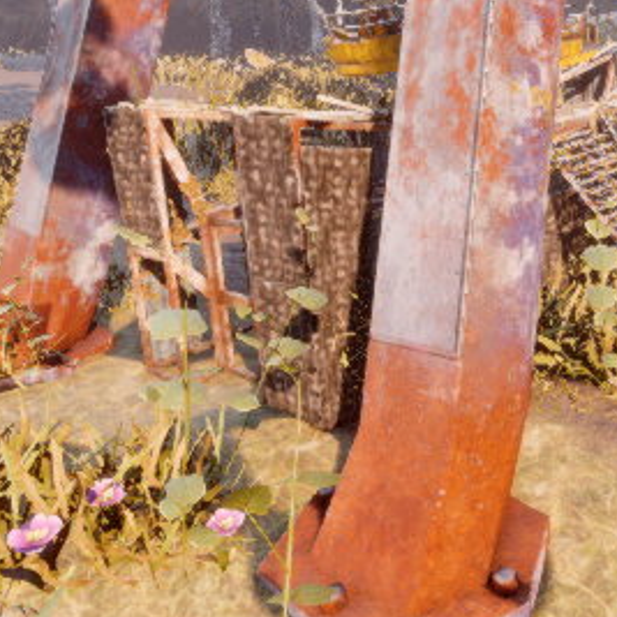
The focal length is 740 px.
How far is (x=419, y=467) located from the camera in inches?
268

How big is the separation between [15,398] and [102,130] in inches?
163

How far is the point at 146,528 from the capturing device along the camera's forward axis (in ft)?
24.3

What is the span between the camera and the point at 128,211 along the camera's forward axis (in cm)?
1124

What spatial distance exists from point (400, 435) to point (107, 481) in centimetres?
274

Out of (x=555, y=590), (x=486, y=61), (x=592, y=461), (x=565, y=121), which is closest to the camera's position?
(x=486, y=61)

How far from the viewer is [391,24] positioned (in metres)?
11.6

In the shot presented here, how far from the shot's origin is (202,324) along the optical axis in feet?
21.7

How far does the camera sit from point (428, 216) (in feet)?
22.3

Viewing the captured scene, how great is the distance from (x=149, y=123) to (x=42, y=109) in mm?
3235

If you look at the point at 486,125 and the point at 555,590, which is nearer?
the point at 486,125

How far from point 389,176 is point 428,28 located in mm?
1496

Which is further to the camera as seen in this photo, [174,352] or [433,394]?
[174,352]

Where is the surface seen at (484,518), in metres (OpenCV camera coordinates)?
(1.59, 1.83, 6.69)

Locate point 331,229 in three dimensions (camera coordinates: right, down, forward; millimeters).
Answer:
(312, -932, 8642)

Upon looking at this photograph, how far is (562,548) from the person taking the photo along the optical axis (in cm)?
735

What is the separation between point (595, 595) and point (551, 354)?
366 centimetres

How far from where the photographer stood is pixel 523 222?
6.57 metres

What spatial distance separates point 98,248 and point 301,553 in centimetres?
721

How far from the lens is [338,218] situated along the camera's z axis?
8.68 metres

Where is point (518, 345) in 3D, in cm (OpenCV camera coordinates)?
(195, 34, 669)

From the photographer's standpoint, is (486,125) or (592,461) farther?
(592,461)

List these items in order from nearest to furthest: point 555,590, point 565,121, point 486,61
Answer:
point 486,61, point 555,590, point 565,121
